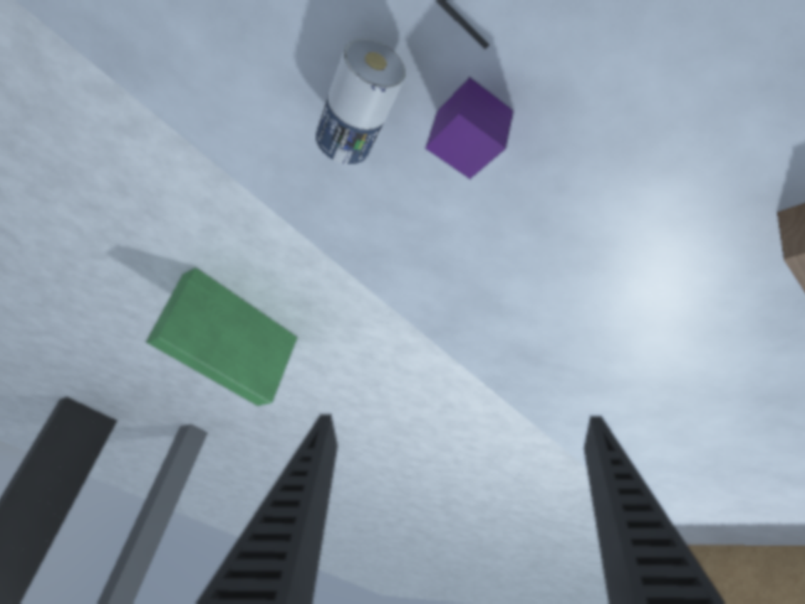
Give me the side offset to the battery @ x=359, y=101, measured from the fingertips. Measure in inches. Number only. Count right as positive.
-2.0

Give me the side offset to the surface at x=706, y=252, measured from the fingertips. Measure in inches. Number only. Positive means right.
+6.3

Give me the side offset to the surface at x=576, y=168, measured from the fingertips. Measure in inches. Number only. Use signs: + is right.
+2.7

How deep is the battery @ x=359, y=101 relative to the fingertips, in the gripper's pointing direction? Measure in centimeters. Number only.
20.5

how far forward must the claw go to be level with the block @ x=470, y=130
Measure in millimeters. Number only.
199

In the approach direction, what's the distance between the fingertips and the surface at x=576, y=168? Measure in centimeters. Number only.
23.2

